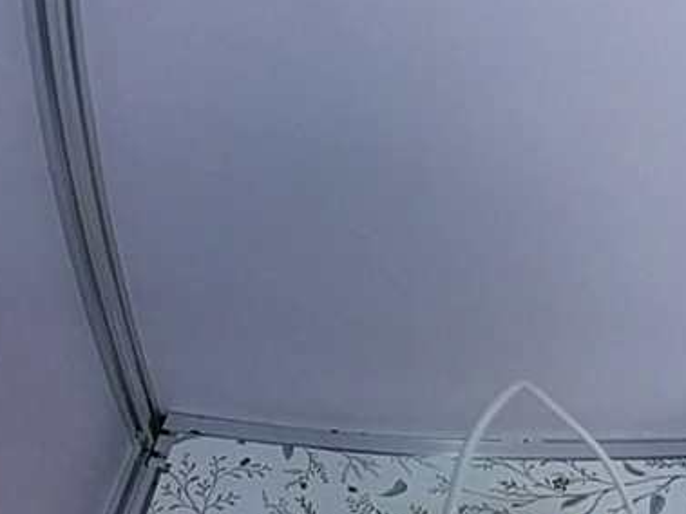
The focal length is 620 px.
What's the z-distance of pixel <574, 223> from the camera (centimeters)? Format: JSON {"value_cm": 44.3}
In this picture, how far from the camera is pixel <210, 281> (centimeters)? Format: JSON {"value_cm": 51.7}
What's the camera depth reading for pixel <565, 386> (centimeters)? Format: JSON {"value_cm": 53.3}
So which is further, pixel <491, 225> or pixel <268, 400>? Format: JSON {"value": "pixel <268, 400>"}
